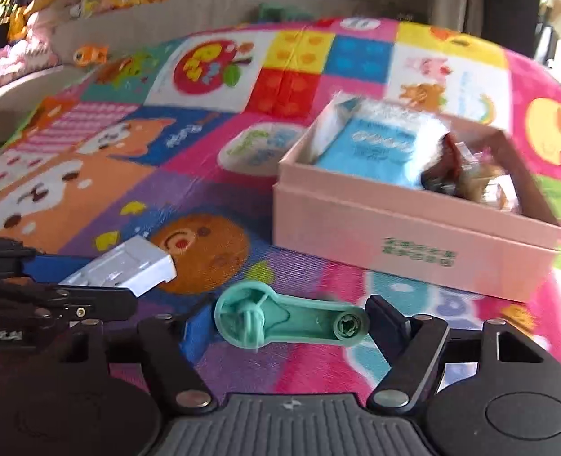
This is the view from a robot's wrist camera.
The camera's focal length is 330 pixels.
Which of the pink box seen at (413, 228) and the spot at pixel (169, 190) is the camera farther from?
spot at pixel (169, 190)
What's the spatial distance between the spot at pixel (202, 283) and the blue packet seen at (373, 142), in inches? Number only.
5.6
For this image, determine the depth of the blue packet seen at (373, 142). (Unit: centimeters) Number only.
20.6
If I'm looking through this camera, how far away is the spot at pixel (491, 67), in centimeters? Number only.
41.1
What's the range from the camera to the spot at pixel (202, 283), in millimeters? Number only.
212
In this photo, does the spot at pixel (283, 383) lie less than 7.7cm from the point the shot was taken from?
no
